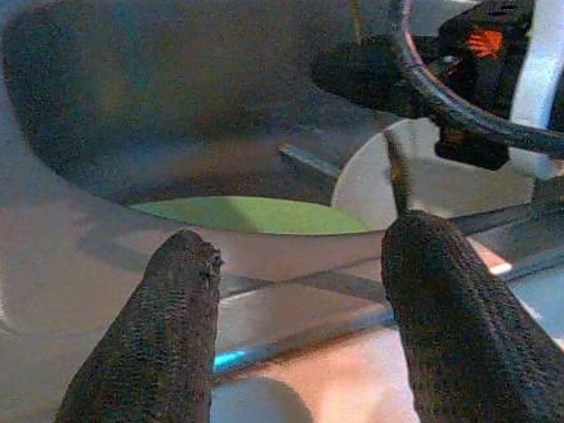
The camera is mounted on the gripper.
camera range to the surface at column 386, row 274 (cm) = 10
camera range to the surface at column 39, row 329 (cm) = 11
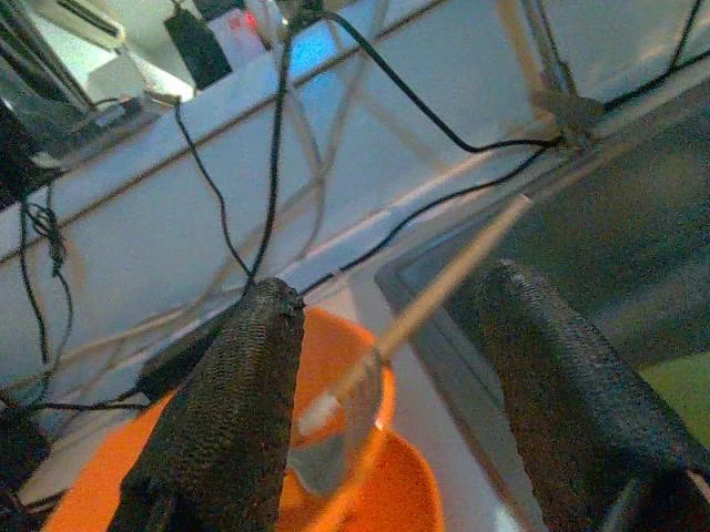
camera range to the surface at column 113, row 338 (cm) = 50
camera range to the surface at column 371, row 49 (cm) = 38
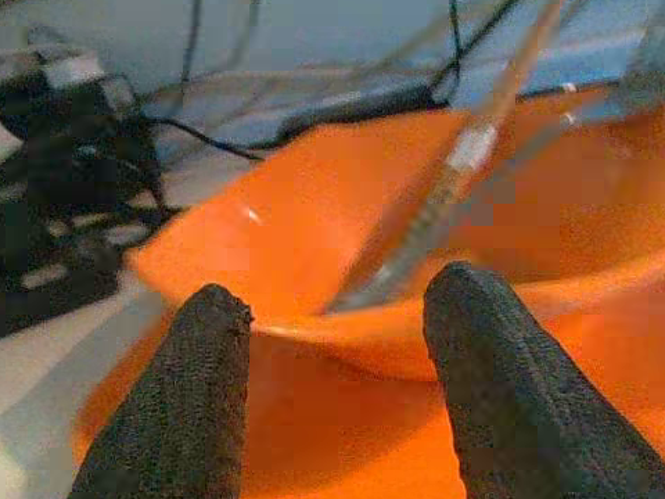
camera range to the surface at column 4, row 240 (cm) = 30
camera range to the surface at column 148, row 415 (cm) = 7
